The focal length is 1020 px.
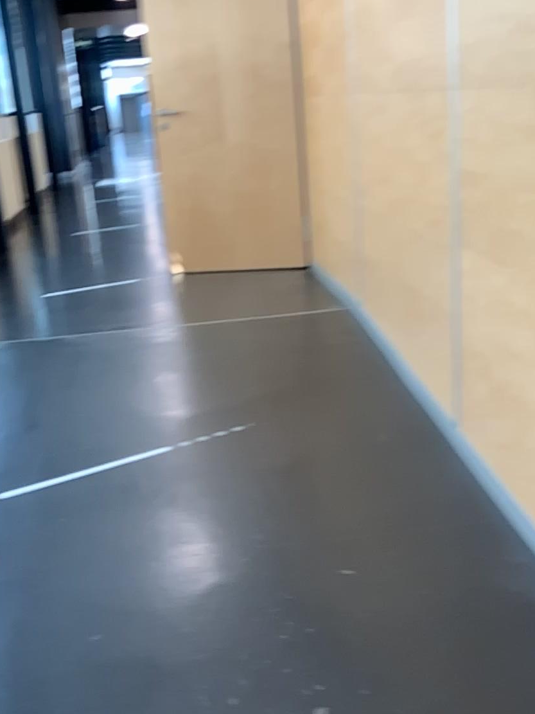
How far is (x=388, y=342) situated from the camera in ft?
15.0

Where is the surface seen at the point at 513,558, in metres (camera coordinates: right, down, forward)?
(0.71, 0.58, 2.91)

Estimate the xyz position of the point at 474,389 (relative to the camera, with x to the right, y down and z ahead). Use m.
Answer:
(0.69, 0.11, 3.40)

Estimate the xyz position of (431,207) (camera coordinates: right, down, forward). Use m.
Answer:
(0.58, -0.53, 3.68)

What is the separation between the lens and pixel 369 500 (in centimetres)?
331

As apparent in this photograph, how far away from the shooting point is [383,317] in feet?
15.1

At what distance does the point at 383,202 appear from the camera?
4.43 metres

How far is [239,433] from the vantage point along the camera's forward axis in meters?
3.92

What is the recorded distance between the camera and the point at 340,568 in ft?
9.57

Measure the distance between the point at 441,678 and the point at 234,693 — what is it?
499 millimetres

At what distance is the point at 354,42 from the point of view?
4821 mm

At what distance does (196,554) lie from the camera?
10.0ft

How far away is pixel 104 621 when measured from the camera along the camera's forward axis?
2725 mm
